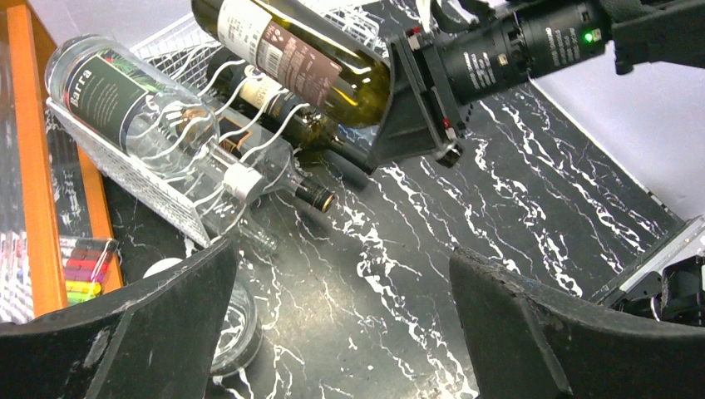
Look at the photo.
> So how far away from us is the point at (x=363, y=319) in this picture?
18.1 inches
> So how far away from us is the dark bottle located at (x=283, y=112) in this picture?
20.0 inches
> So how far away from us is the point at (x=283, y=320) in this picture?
17.6 inches
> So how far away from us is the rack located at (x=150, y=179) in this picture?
14.0 inches
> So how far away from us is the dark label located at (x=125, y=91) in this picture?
13.0 inches
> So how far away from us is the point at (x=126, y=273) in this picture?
17.5 inches
